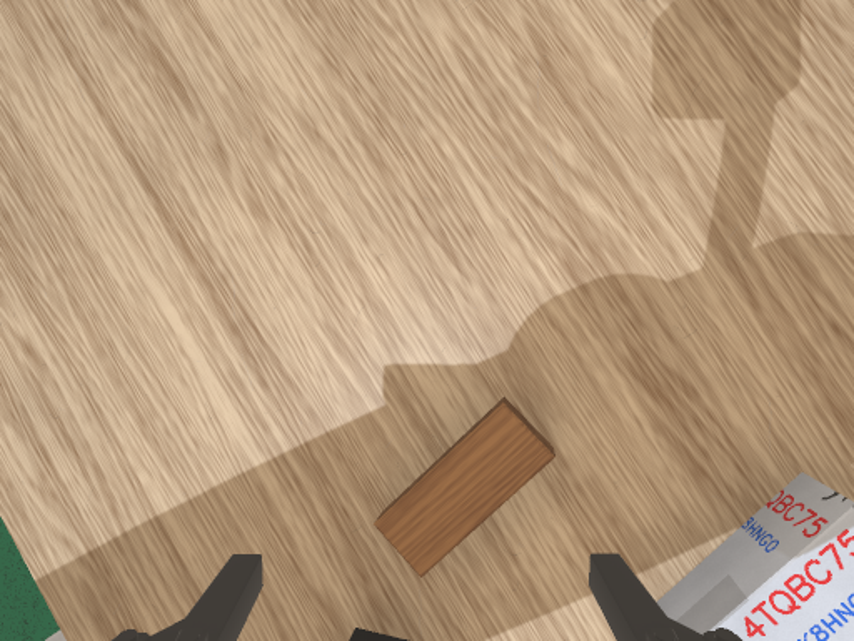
[request] What's the left-right separation from the fingertips to the spot at (586,237) (inches)? No need to be exact.
[reply] Right 3 in.
[request] What lateral offset separates the box near (778,573) from the gripper's fingertips (inches)? No need to be exact.
[reply] Right 6 in.
[request] Vertical misalignment, gripper frame, to the spot at (586,237): how much and which way (inches)? No need to be exact.
[reply] Up 4 in.
